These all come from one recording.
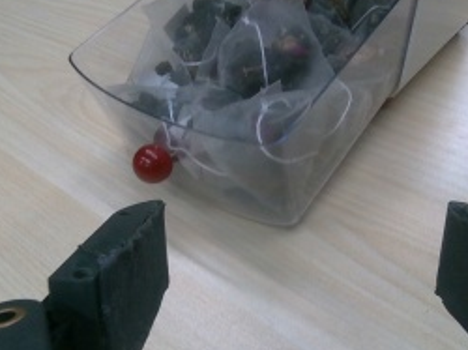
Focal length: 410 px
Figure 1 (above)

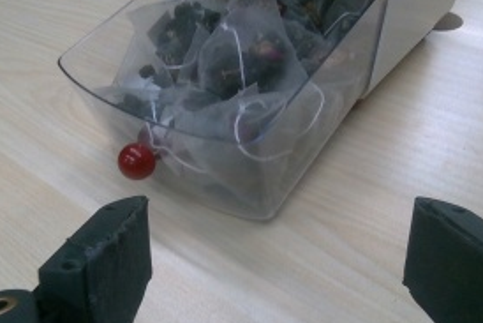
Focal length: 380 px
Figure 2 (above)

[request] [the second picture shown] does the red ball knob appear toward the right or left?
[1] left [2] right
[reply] [1] left
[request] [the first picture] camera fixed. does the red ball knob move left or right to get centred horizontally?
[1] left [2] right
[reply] [2] right
